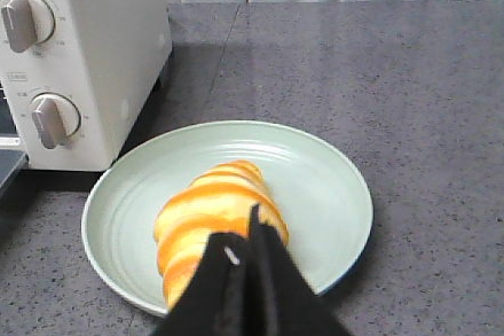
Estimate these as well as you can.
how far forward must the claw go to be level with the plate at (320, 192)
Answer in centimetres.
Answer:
Around 27.4 cm forward.
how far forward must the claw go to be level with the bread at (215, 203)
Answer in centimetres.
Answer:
Around 19.4 cm forward.
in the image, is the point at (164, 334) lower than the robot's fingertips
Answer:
Yes.
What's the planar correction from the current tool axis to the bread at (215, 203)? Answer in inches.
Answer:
Aligning the claw with the bread at (215, 203) in gripper coordinates takes 0.6 in to the left and 3.6 in down.
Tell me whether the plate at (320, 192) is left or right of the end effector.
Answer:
right
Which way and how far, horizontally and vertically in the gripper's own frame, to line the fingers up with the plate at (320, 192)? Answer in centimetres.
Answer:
It's 5.9 cm to the right and 12.6 cm down.
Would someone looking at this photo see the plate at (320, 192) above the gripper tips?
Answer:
Yes.
